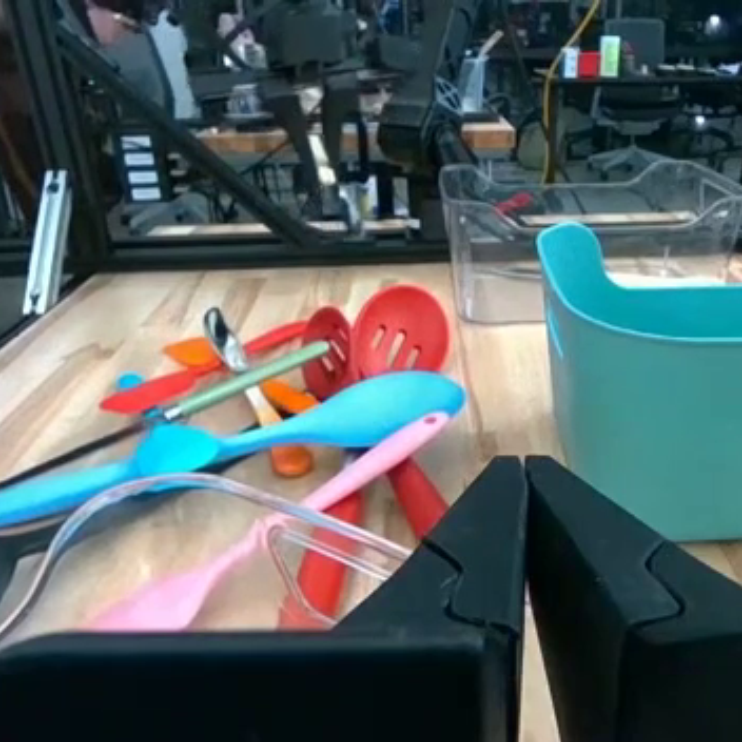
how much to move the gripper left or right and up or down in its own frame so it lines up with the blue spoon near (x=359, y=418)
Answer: Left: 72 mm, down: 100 mm.
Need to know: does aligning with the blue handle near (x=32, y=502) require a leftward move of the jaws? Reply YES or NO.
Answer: YES.
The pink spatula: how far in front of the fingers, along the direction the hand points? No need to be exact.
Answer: 143 mm.
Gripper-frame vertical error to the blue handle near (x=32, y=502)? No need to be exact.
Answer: Down: 123 mm.
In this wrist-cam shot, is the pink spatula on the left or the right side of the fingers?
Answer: Left.
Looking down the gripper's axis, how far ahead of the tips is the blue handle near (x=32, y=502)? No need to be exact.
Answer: 202 mm.
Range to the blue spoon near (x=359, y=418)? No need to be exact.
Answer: 382 mm.
